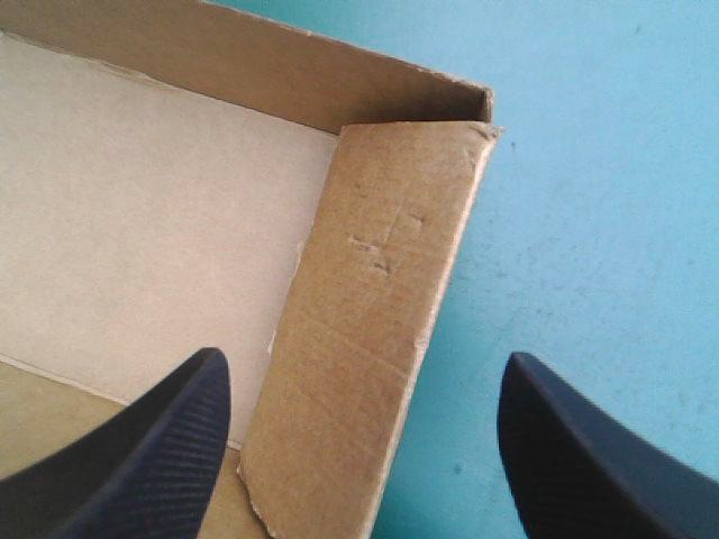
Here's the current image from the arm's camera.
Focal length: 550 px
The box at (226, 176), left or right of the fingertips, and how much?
Left 7.6 centimetres.
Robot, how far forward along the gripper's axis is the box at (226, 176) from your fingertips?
20.1 centimetres.
